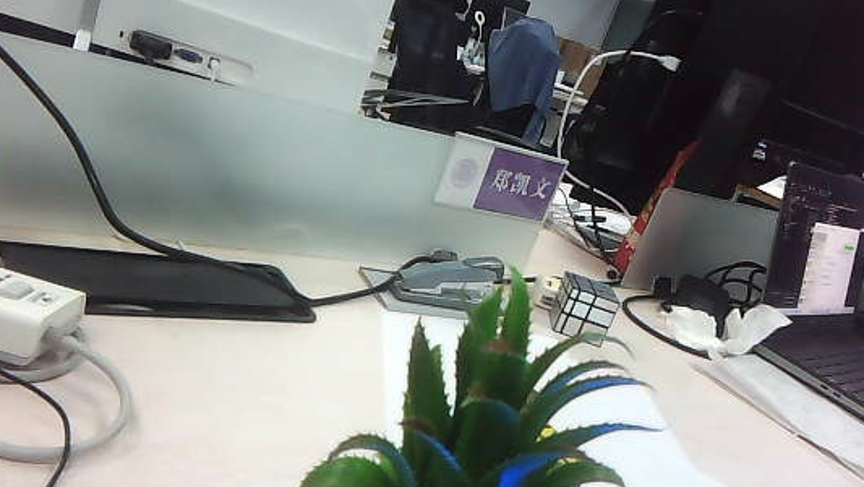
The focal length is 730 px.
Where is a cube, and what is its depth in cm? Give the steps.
Location: (585, 307)
Edge pixels: (557, 299), (611, 317)
Size in pixels = √((611 - 557)² + (317 - 299)²) = 57 px
Actual size ≈ 6.2 cm
Distance = focal length · actual size / size in pixels = 730 · 6.2 / 57 = 79.4 cm
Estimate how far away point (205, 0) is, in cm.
80.4
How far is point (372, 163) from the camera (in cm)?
80.1
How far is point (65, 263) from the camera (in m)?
0.607
